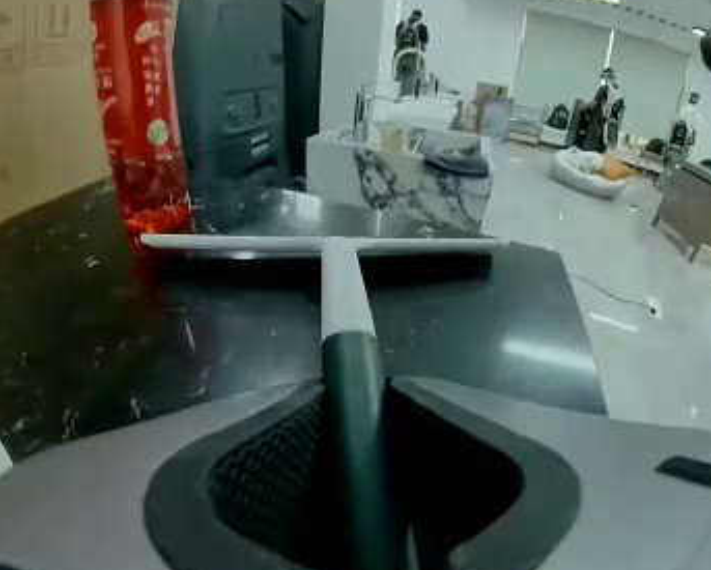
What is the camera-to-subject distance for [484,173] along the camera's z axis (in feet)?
1.916

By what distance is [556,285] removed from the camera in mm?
226

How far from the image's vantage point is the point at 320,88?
1.200m

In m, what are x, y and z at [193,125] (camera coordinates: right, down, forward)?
(-0.453, -0.432, 0.731)

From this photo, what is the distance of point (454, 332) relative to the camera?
0.590 feet

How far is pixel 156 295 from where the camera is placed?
0.183 metres

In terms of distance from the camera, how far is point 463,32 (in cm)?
367.8

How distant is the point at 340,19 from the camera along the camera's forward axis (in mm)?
908

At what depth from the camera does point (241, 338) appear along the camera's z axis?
0.546 feet

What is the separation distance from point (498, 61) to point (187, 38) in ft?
15.954

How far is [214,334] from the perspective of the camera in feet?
0.544

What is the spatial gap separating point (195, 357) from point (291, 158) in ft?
4.410

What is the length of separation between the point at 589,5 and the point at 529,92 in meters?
1.714

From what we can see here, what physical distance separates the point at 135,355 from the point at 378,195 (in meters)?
0.645

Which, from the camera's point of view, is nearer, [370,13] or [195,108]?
[195,108]

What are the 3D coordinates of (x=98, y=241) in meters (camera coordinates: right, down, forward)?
(-0.220, -0.030, 0.220)

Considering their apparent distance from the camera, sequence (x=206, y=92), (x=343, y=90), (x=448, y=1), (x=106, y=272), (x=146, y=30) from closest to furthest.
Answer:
(x=146, y=30)
(x=106, y=272)
(x=206, y=92)
(x=343, y=90)
(x=448, y=1)

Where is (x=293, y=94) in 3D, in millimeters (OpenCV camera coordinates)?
(-273, -827, 1185)

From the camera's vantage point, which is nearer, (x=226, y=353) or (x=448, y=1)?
(x=226, y=353)

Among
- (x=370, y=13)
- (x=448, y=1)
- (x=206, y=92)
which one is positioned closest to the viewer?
(x=206, y=92)

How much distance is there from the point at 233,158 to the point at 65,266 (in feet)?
2.646

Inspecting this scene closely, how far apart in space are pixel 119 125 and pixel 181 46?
28.75 inches

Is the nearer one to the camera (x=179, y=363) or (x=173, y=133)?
(x=179, y=363)
